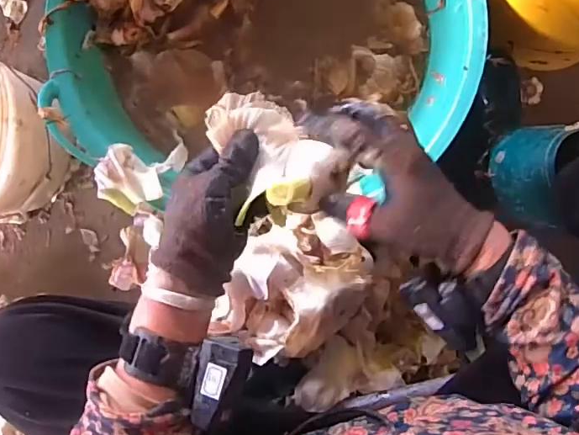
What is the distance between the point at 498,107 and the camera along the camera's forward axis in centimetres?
64.2

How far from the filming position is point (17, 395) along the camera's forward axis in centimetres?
41.0

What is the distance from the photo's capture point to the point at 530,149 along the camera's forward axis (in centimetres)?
48.4

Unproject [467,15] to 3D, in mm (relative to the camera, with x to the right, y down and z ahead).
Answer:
(207, -231, 542)

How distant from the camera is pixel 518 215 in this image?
53.9 cm

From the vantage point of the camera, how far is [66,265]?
774mm

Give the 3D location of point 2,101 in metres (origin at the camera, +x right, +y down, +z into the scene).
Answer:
(-0.340, -0.133, 0.536)

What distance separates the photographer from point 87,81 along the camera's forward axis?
604mm

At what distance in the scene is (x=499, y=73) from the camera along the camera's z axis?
64.0cm

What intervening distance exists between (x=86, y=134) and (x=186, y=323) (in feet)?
1.016

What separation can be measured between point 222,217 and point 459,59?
0.354 meters

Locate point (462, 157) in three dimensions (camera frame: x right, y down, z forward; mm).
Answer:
(219, -74, 628)

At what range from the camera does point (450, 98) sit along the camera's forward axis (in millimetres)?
567

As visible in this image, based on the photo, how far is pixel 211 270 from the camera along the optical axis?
37.6cm
